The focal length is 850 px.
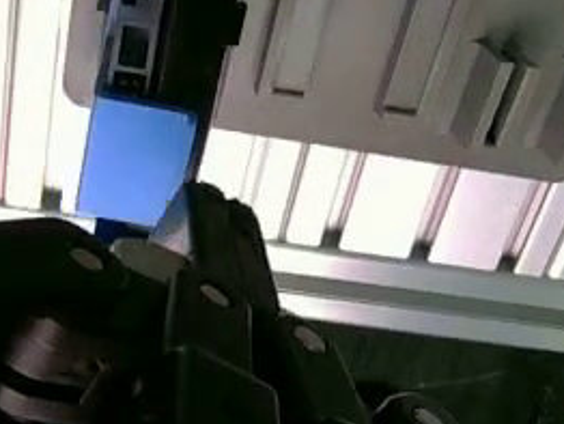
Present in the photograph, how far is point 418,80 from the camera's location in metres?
0.329

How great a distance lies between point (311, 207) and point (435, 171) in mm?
52

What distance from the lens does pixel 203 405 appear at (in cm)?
8.9

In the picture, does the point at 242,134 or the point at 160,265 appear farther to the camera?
the point at 242,134

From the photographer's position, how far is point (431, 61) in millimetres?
327

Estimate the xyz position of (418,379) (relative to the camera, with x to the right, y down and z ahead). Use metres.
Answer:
(0.228, 0.285, 1.471)

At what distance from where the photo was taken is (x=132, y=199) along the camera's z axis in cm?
17.7

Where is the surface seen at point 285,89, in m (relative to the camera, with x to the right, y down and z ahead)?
(0.000, -0.044, 0.322)

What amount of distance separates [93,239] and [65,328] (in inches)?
0.62

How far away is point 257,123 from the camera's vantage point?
335 millimetres

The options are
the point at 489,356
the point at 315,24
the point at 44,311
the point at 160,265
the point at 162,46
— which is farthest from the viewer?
the point at 489,356

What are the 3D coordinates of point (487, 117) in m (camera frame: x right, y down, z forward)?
(0.071, -0.033, 0.322)

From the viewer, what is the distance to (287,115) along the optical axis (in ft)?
1.096

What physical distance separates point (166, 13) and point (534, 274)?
10.68 inches

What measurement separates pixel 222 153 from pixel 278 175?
0.082 feet

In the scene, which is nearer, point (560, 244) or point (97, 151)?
point (97, 151)

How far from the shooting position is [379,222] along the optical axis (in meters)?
0.371

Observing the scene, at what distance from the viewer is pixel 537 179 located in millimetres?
364

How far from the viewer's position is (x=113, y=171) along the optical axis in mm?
173

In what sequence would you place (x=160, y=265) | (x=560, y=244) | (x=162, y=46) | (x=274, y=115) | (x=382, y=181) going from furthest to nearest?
(x=560, y=244) > (x=382, y=181) > (x=274, y=115) > (x=162, y=46) > (x=160, y=265)

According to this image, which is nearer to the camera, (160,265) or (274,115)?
(160,265)

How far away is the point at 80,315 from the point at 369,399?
0.162 ft

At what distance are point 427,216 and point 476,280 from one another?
4.2 centimetres
